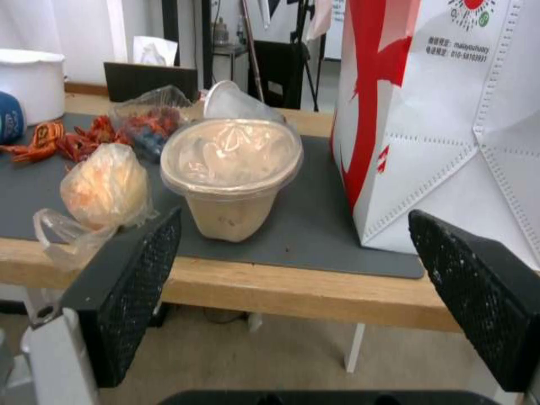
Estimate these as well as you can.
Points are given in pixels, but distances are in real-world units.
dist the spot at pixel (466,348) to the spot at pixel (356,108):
136 cm.
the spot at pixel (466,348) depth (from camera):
125 cm.
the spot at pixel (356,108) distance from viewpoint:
33 cm.
